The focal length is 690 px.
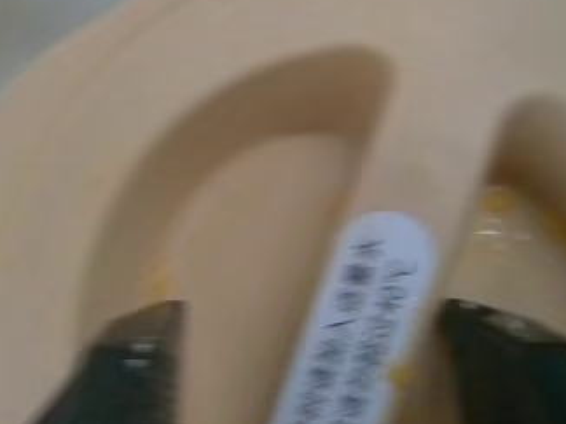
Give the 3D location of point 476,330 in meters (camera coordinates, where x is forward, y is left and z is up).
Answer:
(0.096, -0.027, -0.017)

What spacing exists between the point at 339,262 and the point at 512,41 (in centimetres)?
3.9

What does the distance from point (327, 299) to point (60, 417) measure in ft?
0.121

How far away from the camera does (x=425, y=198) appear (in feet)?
0.307

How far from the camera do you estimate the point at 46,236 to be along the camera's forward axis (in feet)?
0.339

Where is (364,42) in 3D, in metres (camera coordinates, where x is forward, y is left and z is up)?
(0.100, -0.011, 0.024)

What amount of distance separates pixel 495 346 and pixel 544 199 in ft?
0.085

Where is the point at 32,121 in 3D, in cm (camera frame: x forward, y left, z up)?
(10.7, 3.9, 1.4)

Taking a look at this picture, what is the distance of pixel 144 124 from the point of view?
105 mm

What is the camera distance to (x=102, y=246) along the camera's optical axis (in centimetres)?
10.5

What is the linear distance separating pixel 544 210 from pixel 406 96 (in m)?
0.028

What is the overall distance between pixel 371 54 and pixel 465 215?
27 mm

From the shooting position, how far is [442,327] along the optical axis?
101mm

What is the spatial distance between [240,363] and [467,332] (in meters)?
0.035

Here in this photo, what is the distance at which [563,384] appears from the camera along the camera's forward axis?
0.080 m

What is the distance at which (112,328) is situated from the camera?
0.323 ft

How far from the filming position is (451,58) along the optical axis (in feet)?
0.322

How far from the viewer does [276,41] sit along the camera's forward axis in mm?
101
